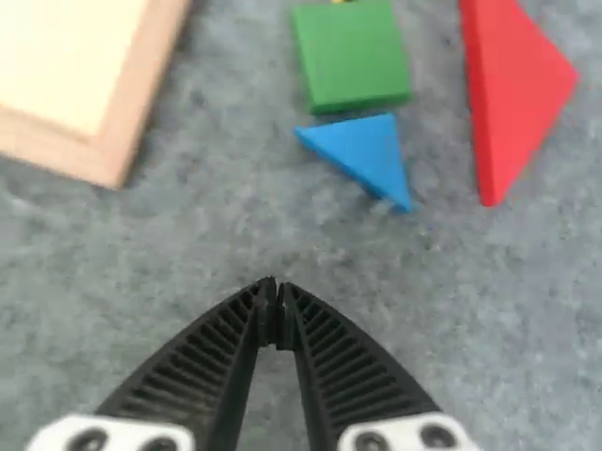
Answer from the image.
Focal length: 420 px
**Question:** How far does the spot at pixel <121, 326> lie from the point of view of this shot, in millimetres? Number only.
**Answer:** 127

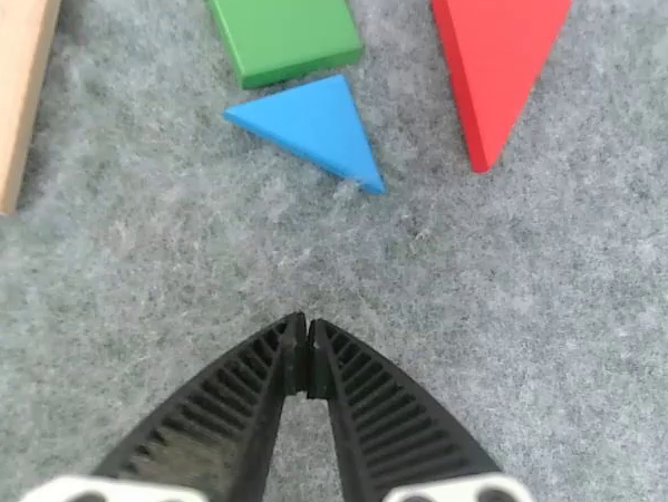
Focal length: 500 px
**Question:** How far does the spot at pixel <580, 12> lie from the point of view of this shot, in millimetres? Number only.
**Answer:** 179

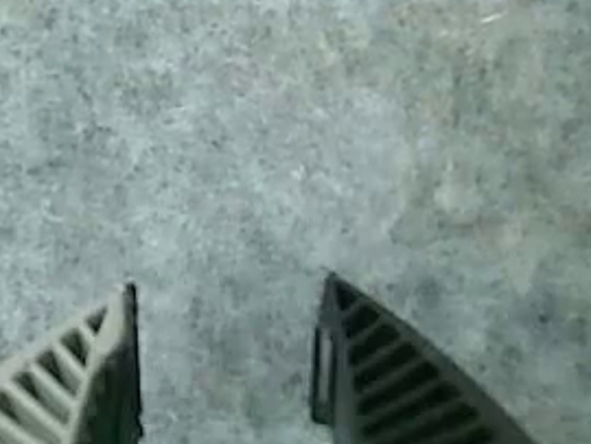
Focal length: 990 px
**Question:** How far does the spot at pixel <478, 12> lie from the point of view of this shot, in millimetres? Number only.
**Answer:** 166

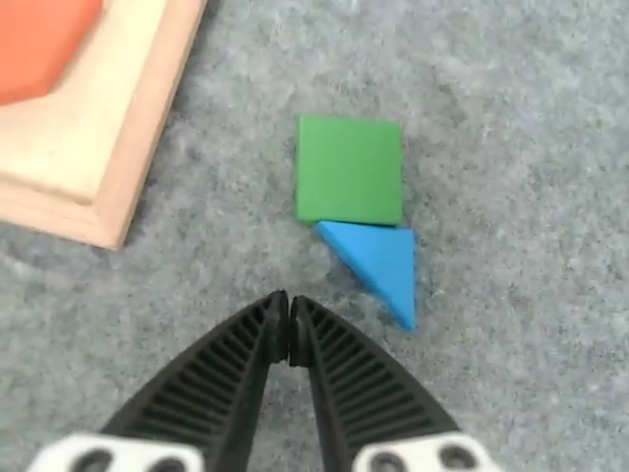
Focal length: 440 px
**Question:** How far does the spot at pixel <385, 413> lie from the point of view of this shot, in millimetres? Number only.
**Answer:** 85

